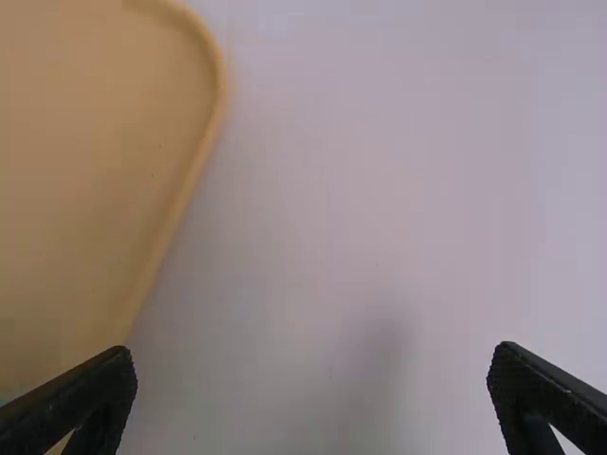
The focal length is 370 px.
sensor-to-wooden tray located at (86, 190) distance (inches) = 4
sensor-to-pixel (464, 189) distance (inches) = 6
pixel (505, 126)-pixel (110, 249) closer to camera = pixel (110, 249)
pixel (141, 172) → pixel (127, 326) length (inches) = 2
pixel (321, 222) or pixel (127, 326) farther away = pixel (321, 222)
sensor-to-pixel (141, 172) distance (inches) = 5
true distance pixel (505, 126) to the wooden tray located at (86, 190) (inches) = 6
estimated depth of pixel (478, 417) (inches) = 5
